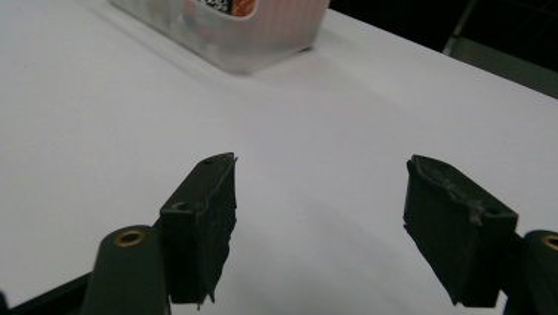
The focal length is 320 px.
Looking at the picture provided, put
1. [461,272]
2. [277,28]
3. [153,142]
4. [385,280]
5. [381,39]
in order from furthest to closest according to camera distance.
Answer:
1. [381,39]
2. [277,28]
3. [153,142]
4. [385,280]
5. [461,272]

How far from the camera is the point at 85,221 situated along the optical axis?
0.158 meters

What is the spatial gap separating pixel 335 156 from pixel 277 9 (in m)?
0.131

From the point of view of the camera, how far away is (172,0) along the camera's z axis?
27.5 centimetres

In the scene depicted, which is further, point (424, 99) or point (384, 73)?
point (384, 73)

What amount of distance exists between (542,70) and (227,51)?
160.8 centimetres

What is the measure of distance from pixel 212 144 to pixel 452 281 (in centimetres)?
16.5

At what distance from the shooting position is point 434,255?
0.083m

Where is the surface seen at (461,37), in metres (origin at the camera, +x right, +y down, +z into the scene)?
(0.861, -0.567, 1.474)

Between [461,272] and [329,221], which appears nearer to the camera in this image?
[461,272]

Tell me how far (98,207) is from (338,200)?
0.423ft

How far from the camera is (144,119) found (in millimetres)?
220

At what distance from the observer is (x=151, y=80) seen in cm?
25.5

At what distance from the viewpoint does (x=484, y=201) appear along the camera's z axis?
0.231 ft

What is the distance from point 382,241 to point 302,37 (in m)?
0.223

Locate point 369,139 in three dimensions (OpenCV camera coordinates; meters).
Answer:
(0.069, -0.014, 0.243)

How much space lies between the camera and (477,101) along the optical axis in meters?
0.324

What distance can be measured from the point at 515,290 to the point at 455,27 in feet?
5.645

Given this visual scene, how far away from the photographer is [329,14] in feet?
1.488

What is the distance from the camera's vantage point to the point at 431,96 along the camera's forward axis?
0.315 metres

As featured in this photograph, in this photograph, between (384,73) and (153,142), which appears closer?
(153,142)

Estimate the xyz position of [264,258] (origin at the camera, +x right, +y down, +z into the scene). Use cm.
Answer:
(-0.7, 4.9, 15.7)

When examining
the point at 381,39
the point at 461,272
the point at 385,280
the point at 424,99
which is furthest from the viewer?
the point at 381,39
